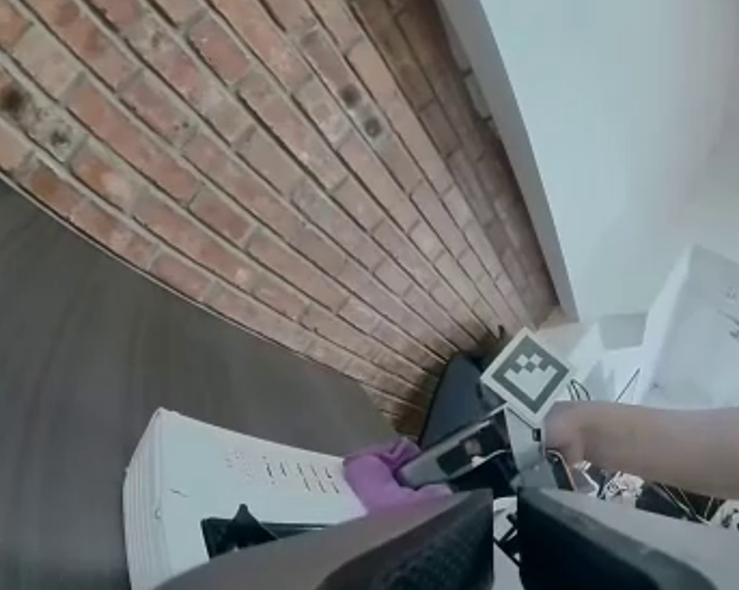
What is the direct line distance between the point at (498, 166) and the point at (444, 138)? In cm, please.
19.4
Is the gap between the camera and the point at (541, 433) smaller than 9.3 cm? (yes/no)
no
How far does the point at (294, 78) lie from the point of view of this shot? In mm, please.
521
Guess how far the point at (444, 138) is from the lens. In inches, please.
27.0
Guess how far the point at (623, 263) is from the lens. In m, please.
1.129
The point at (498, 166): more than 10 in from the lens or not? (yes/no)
yes
